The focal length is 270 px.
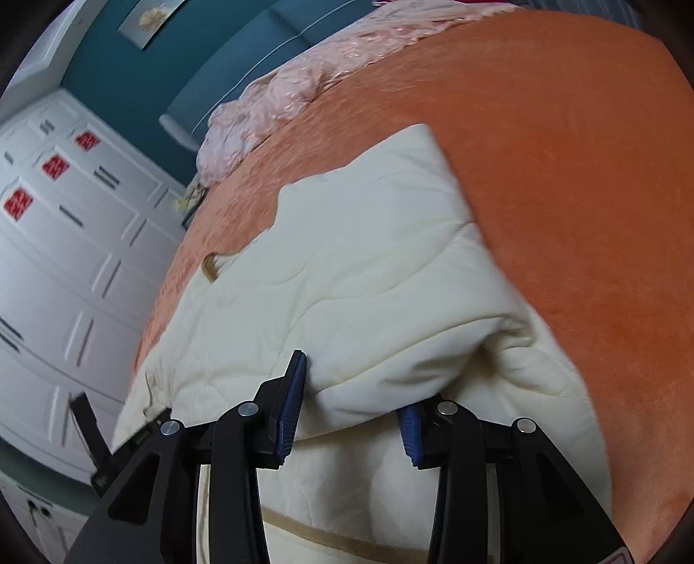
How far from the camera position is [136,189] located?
1358mm

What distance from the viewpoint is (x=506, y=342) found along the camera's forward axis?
0.293ft

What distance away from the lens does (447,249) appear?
0.11 meters

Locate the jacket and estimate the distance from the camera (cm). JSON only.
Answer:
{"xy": [369, 278], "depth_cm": 12.5}

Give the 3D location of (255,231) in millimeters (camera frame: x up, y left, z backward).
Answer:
(92, 138, -384)

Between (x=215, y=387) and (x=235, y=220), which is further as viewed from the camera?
(x=235, y=220)

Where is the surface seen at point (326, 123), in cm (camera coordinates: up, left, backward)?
(36.3, 4.5, -49.8)

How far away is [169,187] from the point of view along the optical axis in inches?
64.71

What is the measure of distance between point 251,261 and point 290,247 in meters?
0.06

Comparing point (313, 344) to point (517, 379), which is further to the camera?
point (313, 344)

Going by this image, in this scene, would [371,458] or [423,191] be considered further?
[423,191]

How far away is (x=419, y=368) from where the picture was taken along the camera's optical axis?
0.09m

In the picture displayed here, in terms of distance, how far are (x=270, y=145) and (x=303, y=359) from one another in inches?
35.16

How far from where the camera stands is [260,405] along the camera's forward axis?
3.29 inches

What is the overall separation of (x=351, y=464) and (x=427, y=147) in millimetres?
211

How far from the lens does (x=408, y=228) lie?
126 millimetres

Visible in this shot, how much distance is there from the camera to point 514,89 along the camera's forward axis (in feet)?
0.62
